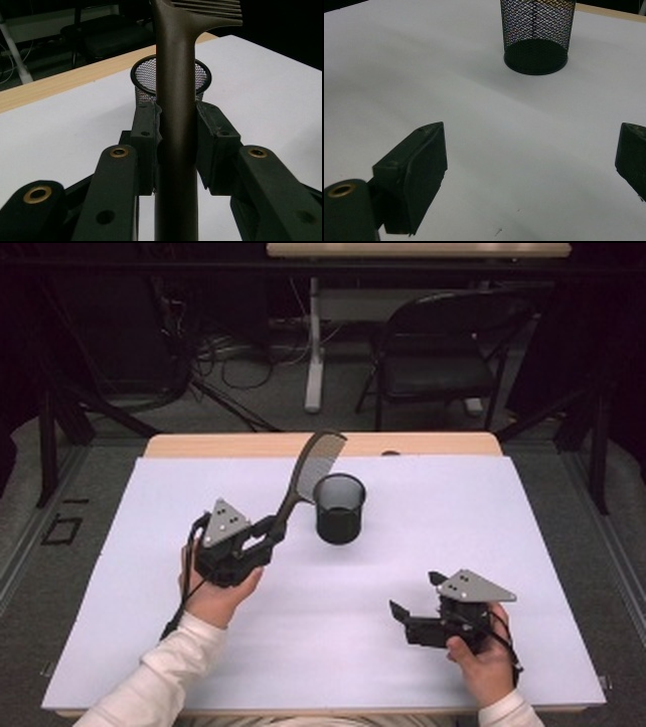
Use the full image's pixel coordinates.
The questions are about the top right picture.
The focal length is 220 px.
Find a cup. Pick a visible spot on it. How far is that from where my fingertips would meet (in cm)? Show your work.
Where the fingertips would meet: at (529, 132), depth ≈ 11.2 cm
Cup: at (538, 34), depth ≈ 22.5 cm
Forward = object depth − fingertip depth = 22.5 − 11.2 = 11.3 cm
Right of the fingertips ≈ 1.8 cm
Down from the fingertips ≈ -9.5 cm
Distance = √(forward² + right² + down²) = √(11.3² + 1.8² + (-9.5)²) = 14.9 cm
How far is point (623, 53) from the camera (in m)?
0.29
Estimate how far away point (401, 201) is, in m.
0.06
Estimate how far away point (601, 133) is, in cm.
19.7
